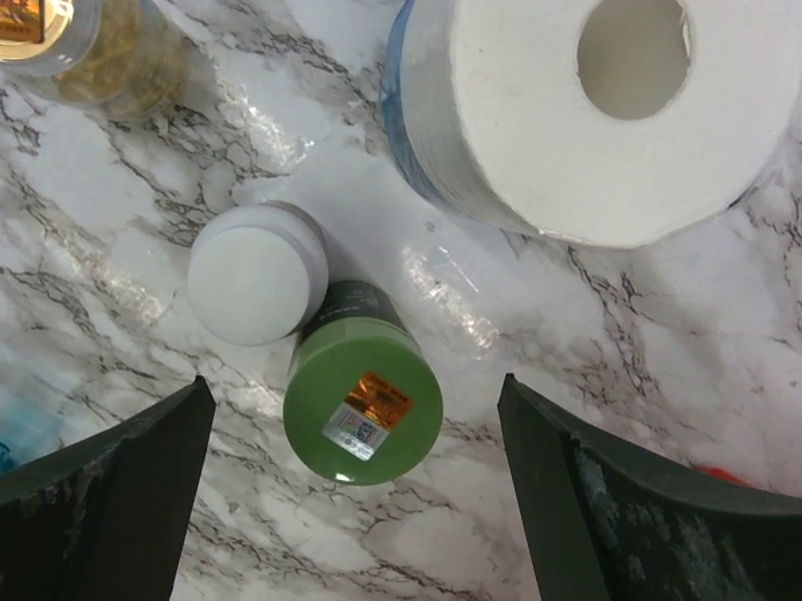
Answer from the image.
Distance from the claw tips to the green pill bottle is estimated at 1.2 cm.
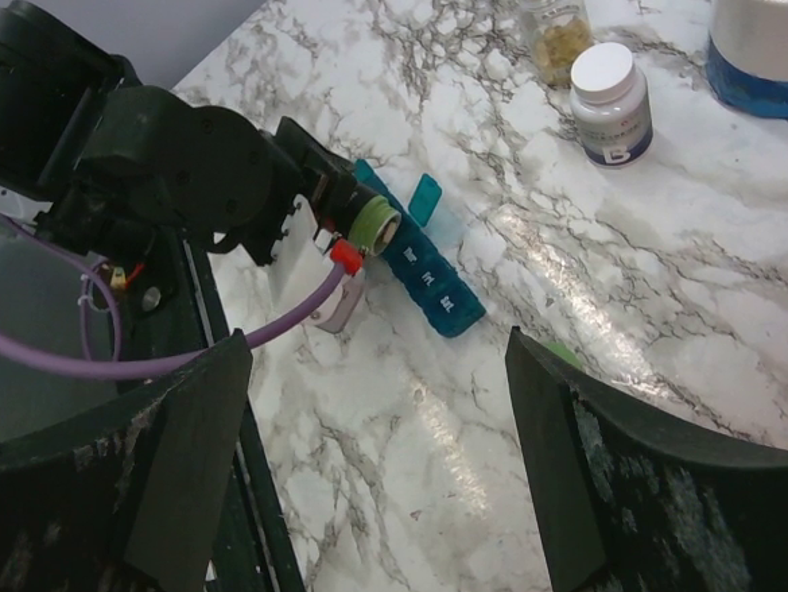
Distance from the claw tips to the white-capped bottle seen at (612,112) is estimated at 28.0 cm.
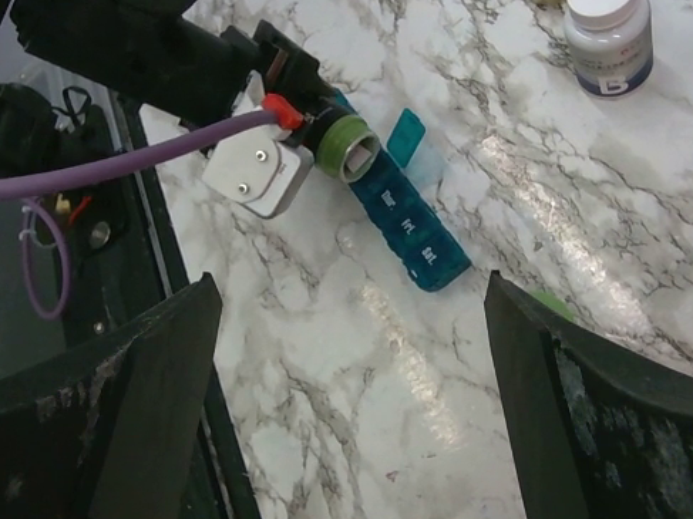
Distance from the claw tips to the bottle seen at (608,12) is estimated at 25.8 cm.
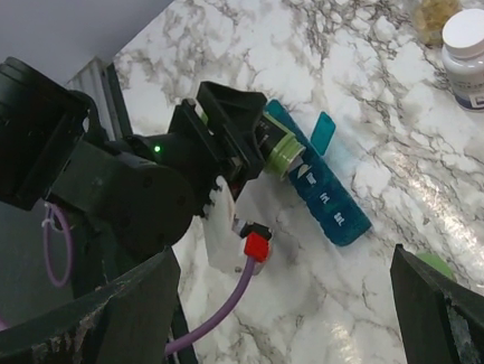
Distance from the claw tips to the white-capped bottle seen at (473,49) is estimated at 27.9 cm.
